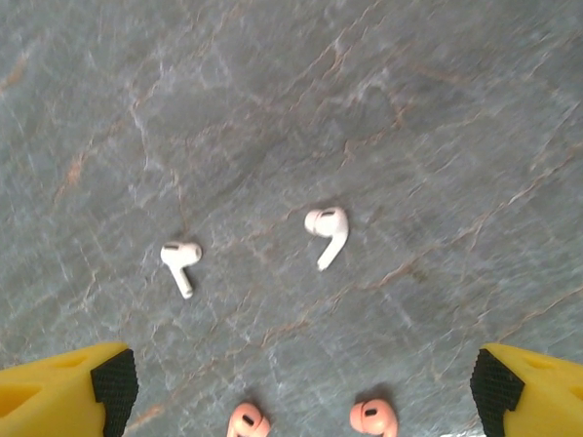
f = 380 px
1. how far is the white earbud at pixel 181,259 from the pink earbud at pixel 247,423 in real life
A rough figure will do.
96 mm
2. What depth does the camera see the surface at 462,194 at? A rough figure will do.
183 mm
3. How far away does the surface at 241,372 sit from the point where this was shot? A rough figure will do.
218 mm
4. What's the distance to the white earbud at pixel 181,259 from the camera position? A rough figure will do.
222 mm
5. What distance is the pink earbud at pixel 247,423 from the camera at? A rough figure will do.
202 mm
